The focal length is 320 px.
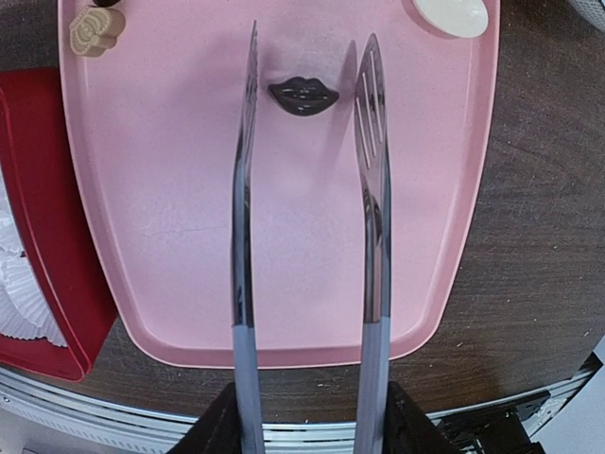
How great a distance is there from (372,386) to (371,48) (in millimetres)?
136

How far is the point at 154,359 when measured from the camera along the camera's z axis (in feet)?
0.74

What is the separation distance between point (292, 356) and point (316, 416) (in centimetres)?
11.2

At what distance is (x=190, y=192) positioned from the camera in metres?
0.16

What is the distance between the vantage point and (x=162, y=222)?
169 millimetres

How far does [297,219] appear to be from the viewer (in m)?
0.18

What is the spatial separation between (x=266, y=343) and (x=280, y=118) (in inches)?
6.07

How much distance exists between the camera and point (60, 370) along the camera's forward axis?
155 mm

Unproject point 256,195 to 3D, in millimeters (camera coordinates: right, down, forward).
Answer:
(-27, -15, 167)

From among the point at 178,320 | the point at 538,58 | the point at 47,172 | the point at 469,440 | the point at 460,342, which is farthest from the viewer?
the point at 469,440

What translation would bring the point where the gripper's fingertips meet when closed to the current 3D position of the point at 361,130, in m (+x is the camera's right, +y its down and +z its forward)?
(0.022, -0.096, 0.044)

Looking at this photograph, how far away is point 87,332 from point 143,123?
0.419 ft

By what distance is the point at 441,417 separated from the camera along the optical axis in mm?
317

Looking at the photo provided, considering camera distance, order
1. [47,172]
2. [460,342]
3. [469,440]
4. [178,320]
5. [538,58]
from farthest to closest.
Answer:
1. [469,440]
2. [460,342]
3. [178,320]
4. [538,58]
5. [47,172]

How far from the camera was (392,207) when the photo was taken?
177 mm

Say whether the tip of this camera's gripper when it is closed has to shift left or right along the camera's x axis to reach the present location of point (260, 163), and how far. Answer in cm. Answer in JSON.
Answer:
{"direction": "left", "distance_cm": 2.5}

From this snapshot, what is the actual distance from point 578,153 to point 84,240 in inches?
13.22

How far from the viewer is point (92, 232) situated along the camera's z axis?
15.4cm

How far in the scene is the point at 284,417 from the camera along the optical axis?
27.6 centimetres

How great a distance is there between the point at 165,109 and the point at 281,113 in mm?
58

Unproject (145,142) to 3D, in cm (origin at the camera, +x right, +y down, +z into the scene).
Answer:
(-8.4, -4.2, 14.8)

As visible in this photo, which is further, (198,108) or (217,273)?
(217,273)

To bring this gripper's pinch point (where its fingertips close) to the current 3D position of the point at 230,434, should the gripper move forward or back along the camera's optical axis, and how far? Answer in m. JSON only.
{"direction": "back", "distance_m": 0.018}

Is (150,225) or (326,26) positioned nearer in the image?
(326,26)

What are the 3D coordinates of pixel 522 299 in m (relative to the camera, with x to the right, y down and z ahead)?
(0.188, 0.065, 0.232)

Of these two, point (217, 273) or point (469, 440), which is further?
point (469, 440)

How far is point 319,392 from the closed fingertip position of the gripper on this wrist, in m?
0.19
